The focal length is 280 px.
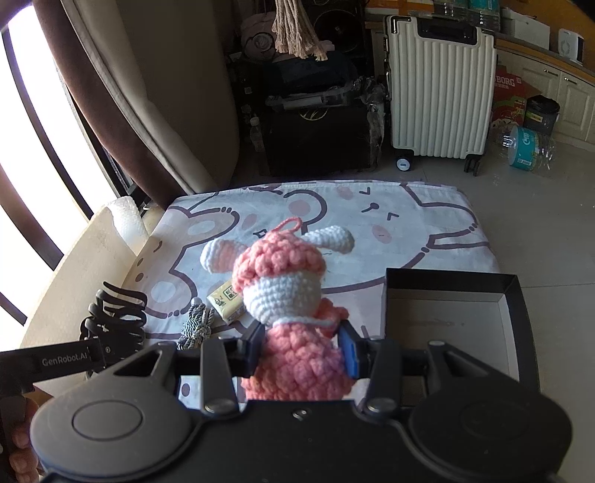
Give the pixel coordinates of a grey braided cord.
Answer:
(196,327)

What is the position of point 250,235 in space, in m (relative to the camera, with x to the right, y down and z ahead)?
(-0.101, -0.044, 0.528)

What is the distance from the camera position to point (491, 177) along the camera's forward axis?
81.8 centimetres

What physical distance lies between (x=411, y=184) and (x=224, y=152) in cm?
59.8

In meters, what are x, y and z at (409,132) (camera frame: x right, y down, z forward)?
(0.351, -0.413, 0.801)

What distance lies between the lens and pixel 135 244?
1.895 feet

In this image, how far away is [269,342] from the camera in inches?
4.62

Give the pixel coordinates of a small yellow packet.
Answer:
(225, 303)

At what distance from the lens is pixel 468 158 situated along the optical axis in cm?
80.9

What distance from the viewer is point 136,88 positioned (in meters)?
0.40

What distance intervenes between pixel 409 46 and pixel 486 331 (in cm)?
75.6

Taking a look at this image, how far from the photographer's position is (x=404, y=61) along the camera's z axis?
0.62 meters

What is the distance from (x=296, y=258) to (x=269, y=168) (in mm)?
867

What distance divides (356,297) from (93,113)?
62.7cm

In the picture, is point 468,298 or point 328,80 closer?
point 468,298

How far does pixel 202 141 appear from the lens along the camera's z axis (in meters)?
0.67

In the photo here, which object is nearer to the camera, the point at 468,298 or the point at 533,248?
the point at 468,298

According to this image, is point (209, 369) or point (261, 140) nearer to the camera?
point (209, 369)

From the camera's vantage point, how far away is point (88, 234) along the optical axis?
42.8 centimetres

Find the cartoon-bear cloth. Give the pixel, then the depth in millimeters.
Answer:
[427,237], 458 millimeters
